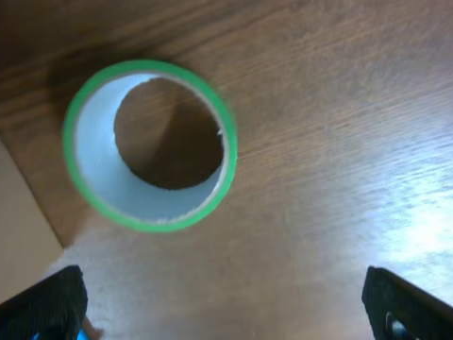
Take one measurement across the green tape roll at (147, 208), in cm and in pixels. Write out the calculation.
Real size ≈ 9.0 cm
Opposite edges: (150, 60), (150, 230)
Size in pixels = 230 − 60 = 170 px
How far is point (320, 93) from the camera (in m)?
0.19
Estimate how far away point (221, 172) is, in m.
0.16
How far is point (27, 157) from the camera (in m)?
0.21
